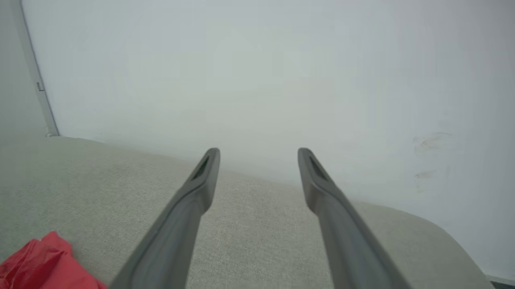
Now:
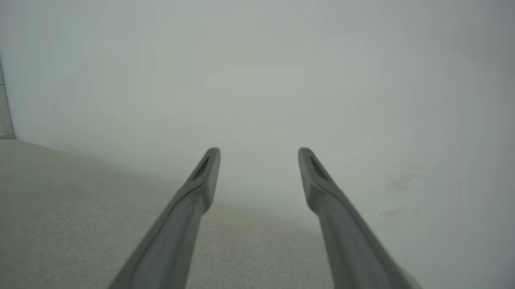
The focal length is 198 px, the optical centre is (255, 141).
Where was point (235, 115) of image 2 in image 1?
[256, 91]
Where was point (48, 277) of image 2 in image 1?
[112, 235]
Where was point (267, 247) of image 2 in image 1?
[299, 207]
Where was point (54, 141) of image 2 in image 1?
[95, 136]
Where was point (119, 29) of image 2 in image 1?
[139, 22]
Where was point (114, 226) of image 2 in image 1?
[160, 195]
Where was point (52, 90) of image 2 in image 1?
[87, 89]
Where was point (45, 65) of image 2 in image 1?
[78, 67]
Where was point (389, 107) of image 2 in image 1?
[415, 63]
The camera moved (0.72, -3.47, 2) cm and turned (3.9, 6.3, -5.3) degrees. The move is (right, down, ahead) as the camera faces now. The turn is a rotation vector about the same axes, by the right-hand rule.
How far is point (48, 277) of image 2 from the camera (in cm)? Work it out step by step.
Same point in image 1: (112, 235)
Lens distortion: too large to triangulate
Estimated depth ≈ 21.6 cm
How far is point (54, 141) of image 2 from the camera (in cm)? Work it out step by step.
Same point in image 1: (95, 136)
Lens distortion: too large to triangulate
Estimated depth ≈ 70.2 cm
